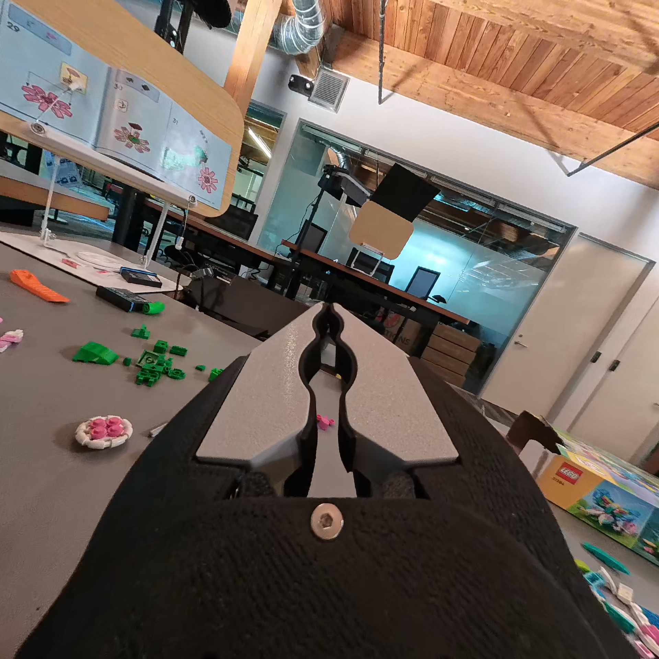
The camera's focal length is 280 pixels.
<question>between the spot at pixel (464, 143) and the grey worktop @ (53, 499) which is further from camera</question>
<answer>That's the spot at pixel (464, 143).</answer>
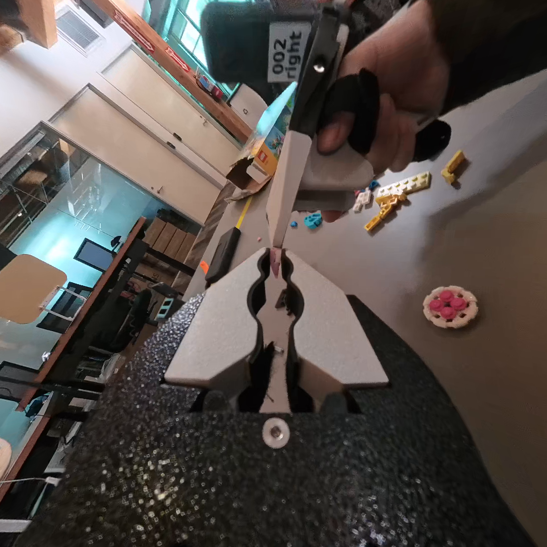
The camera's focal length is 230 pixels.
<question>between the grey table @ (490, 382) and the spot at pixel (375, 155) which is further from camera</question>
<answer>That's the spot at pixel (375, 155).</answer>
